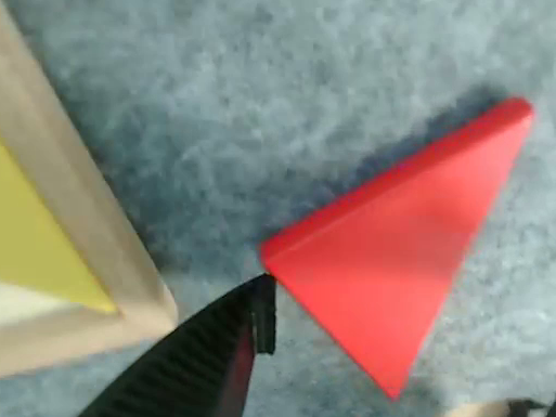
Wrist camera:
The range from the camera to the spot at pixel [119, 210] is 11 centimeters.
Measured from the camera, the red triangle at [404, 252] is 11 centimeters away.
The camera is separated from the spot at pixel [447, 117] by 10 centimeters.
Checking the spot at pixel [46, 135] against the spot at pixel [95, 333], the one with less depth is the spot at pixel [46, 135].
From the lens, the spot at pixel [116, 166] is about 11 centimeters away.
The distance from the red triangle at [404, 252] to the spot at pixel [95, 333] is 8 centimeters.
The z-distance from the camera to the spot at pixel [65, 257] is 11 centimeters.
